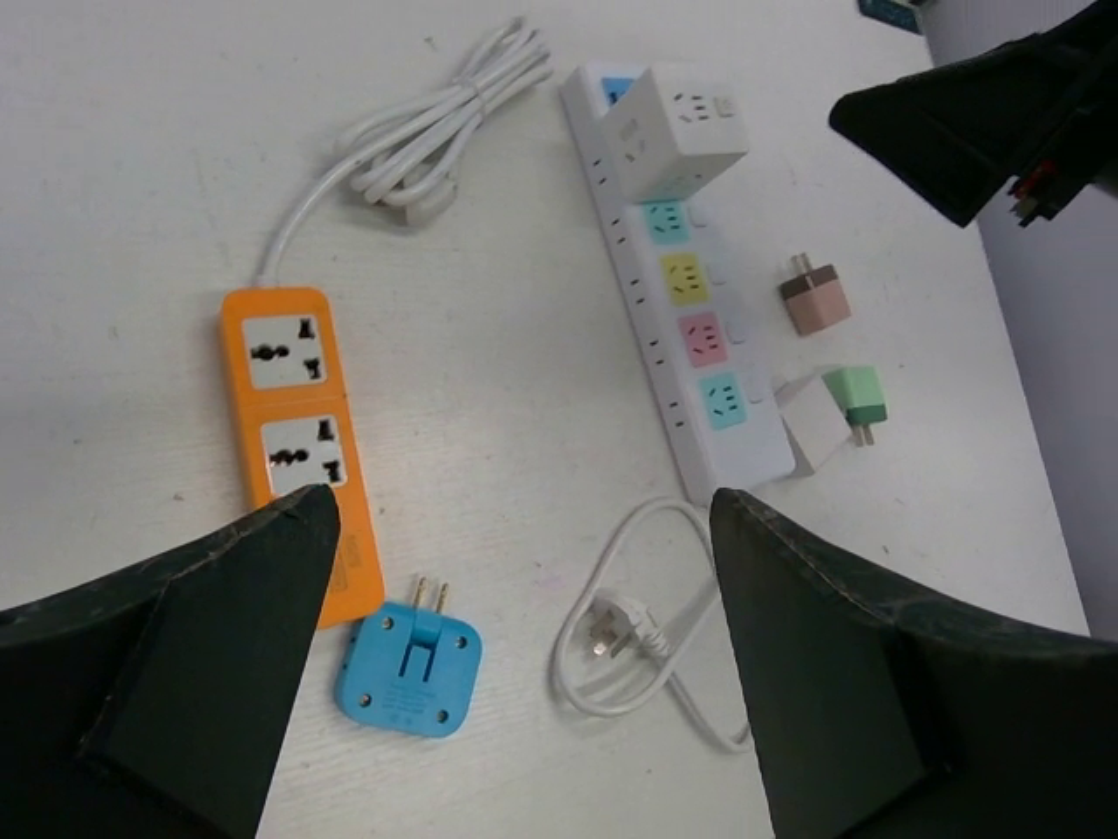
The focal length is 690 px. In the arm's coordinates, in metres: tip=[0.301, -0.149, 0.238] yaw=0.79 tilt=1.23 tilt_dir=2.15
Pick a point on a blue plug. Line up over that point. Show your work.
Blue plug: pixel (413, 659)
Spot straight below the gripper: (310, 569)
Gap right in the image ≈ 0.050 m
Gap up in the image ≈ -0.042 m
Image right, in the arm's axes = (cos(yaw), sin(yaw)) = (cos(0.79), sin(0.79)) = (0.704, 0.710)
Image up, in the arm's axes = (-sin(yaw), cos(yaw)) = (-0.710, 0.704)
Move = gap right × image right + gap up × image up = 0.050 × (0.704, 0.710) + (-0.042) × (-0.710, 0.704) = (0.065, 0.006) m
Target = tip + move = (0.301, -0.149) + (0.065, 0.006) = (0.366, -0.143) m
Distance to move = √(0.065² + 0.006²) = 0.065 m
Lined up before moving (within 0.02 m)? 0.065 ≥ 0.02, so no
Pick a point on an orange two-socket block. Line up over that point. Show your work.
Orange two-socket block: pixel (276, 331)
Spot straight below the gripper: (310, 569)
Gap right in the image ≈ -0.032 m
Gap up in the image ≈ 0.105 m
Image right, in the arm's axes = (cos(yaw), sin(yaw)) = (cos(0.79), sin(0.79)) = (0.704, 0.710)
Image up, in the arm's axes = (-sin(yaw), cos(yaw)) = (-0.710, 0.704)
Move = gap right × image right + gap up × image up = -0.032 × (0.704, 0.710) + 0.105 × (-0.710, 0.704) = (-0.097, 0.051) m
Target = tip + move = (0.301, -0.149) + (-0.097, 0.051) = (0.204, -0.098) m
Distance to move = √((-0.097)² + 0.051²) = 0.110 m
Lined up before moving (within 0.02 m)? 0.110 ≥ 0.02, so no
